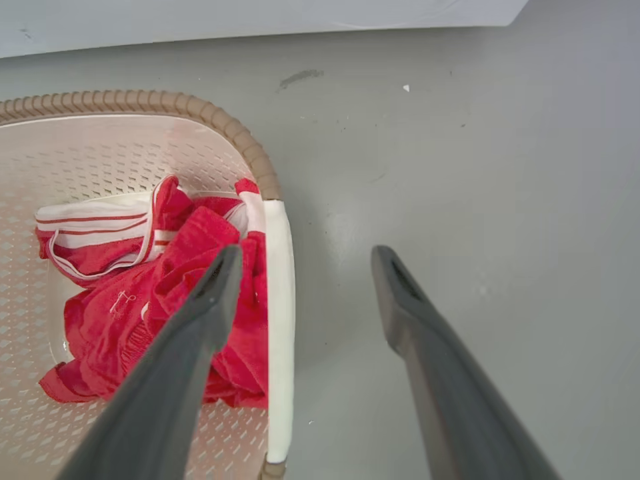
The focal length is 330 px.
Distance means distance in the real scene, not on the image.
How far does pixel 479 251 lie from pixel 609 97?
0.168m

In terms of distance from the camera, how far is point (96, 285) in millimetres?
281

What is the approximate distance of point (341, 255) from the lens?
296 millimetres

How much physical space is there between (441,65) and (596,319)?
0.815ft

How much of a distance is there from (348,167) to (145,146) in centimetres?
16.6

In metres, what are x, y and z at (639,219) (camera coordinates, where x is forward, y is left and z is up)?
(0.272, -0.257, 0.017)

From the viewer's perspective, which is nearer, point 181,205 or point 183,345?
point 183,345

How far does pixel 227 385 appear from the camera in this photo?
234 mm

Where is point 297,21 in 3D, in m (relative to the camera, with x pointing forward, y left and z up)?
(0.285, 0.020, 0.191)

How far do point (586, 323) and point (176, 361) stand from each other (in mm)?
321

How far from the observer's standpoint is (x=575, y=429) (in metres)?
0.269

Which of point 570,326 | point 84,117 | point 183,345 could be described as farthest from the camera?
point 570,326

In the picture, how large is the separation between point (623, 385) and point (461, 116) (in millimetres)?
256

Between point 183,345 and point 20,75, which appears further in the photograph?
point 20,75

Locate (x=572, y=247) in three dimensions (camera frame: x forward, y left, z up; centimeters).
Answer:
(27.8, -20.6, -0.6)

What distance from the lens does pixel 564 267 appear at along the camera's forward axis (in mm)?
277

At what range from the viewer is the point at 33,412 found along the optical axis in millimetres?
250

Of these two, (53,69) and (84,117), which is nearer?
(84,117)

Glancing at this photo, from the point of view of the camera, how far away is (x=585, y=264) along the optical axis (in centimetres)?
27.5

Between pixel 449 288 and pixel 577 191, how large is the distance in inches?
5.18

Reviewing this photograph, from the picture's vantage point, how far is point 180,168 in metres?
0.249

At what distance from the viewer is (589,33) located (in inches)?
11.07

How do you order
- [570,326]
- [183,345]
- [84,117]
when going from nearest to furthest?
[183,345]
[84,117]
[570,326]
